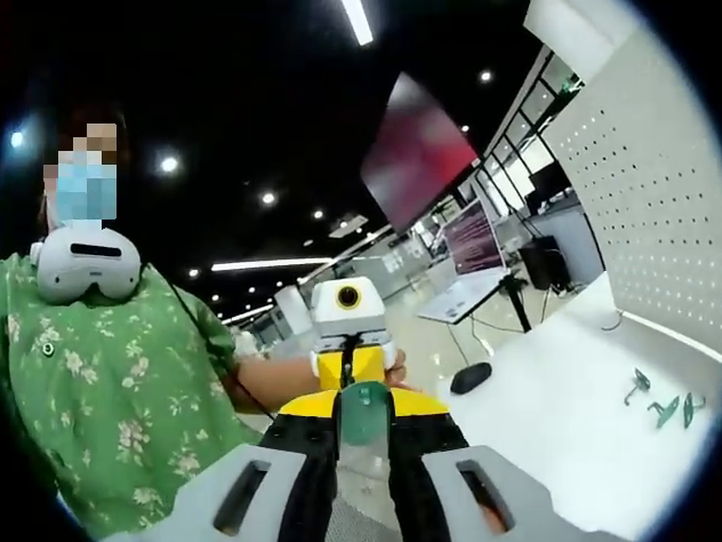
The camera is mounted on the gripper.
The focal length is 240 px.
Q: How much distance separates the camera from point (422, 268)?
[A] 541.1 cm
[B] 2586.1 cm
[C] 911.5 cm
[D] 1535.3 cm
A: [A]
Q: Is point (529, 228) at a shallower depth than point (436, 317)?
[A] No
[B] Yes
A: [A]
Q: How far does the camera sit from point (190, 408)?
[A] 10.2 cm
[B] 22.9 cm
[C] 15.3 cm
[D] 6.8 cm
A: [C]
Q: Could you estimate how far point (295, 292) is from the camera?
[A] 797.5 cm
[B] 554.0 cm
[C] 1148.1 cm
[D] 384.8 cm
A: [B]
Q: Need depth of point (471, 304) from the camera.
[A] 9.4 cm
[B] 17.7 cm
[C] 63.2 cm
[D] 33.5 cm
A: [C]
